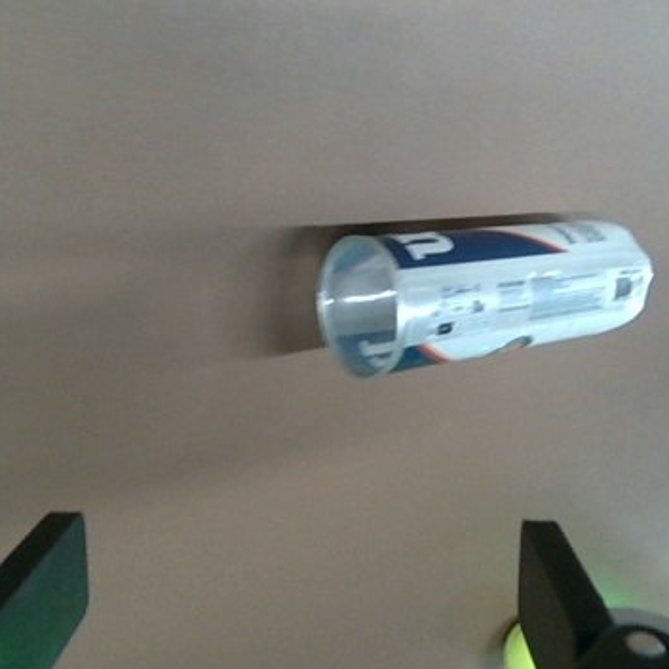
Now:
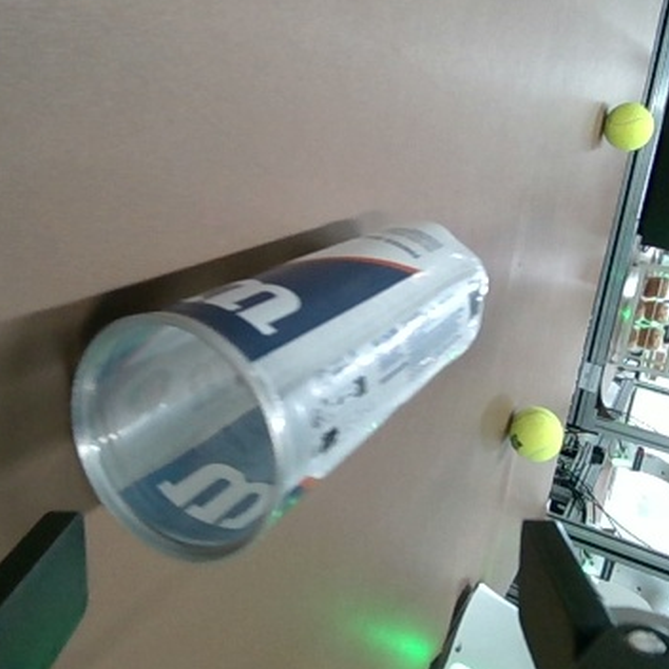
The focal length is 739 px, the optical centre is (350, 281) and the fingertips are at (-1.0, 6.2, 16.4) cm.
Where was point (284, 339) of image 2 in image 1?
[426, 263]
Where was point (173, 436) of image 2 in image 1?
[367, 310]
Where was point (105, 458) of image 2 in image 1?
[329, 310]
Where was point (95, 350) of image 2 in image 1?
[334, 251]
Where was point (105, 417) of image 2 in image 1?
[335, 290]
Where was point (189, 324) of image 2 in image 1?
[376, 244]
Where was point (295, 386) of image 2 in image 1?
[424, 290]
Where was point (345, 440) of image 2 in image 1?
[461, 335]
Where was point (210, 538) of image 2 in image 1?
[366, 369]
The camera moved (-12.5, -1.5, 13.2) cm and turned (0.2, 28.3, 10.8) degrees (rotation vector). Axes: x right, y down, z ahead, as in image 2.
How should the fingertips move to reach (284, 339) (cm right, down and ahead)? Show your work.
Same point in image 1: (426, 263)
Lens distortion: small
With the camera's turn undone = (426, 263) rotated by (-0.2, -28.3, -10.8) degrees = (42, 286)
Parallax in x = 42 - 284 = -242 px
Pixels from centre = 42 - 350 = -308 px
Depth = (focal length * move right - pixels from centre * move ahead) / parallax = (739 * (-12.5) - (-308) * 13.2) / (-242) = (-9237.5 - (-4065.6)) / (-242) = -5171.9 / (-242) = 21.4 cm
Right of the camera = (x - centre x) * depth / focal length = (284 - 350) * 21.4 / 739 = -1.9 cm
Down from the camera = (y - centre y) * depth / focal length = (339 - 281) * 21.4 / 739 = 1.7 cm
From the fingertips = (right, down, depth) - fingertips = (-1.9, 1.7, 21.4) - (-1.0, 6.2, 16.4) = (-0.9, -4.5, 5.0) cm
Between the fingers? no
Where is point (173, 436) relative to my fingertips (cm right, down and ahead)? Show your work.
Same point in image 1: (367, 310)
Lens distortion: small
With the camera's turn undone = (367, 310) rotated by (-0.2, -28.3, -10.8) degrees = (-17, 350)
Parallax in x = -17 - 173 = -190 px
Pixels from centre = -17 - 350 = -367 px
Depth = (focal length * move right - pixels from centre * move ahead) / parallax = (739 * (-12.5) - (-367) * 13.2) / (-190) = (-9237.5 - (-4844.4)) / (-190) = -4393.1 / (-190) = 23.1 cm
Right of the camera = (x - centre x) * depth / focal length = (173 - 350) * 23.1 / 739 = -5.5 cm
Down from the camera = (y - centre y) * depth / focal length = (436 - 281) * 23.1 / 739 = 4.8 cm
From the fingertips = (right, down, depth) - fingertips = (-5.5, 4.8, 23.1) - (-1.0, 6.2, 16.4) = (-4.5, -1.4, 6.7) cm
Between the fingers? no
